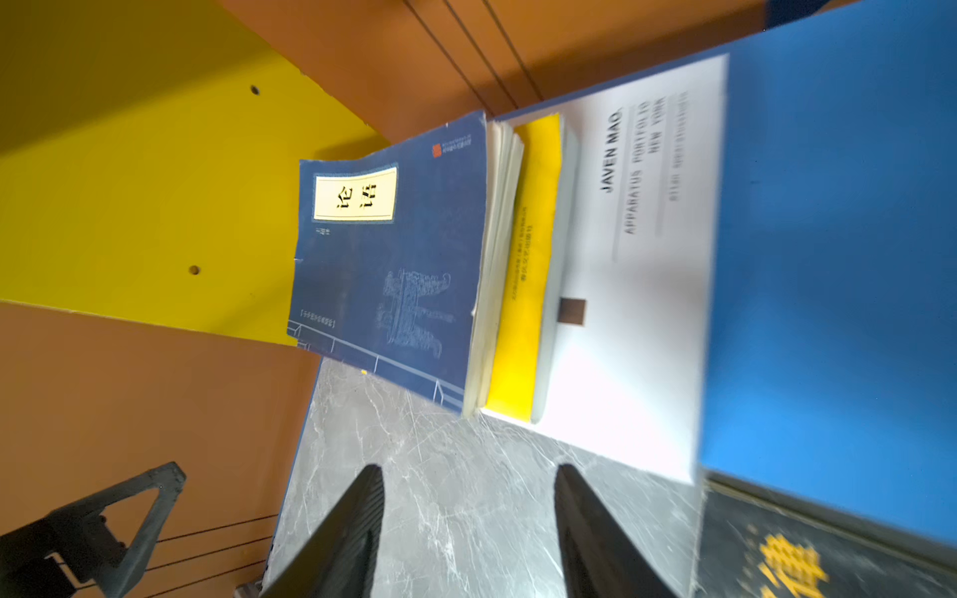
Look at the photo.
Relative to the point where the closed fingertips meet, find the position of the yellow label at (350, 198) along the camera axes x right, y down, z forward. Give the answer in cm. (-8.2, -11.2, 14.5)
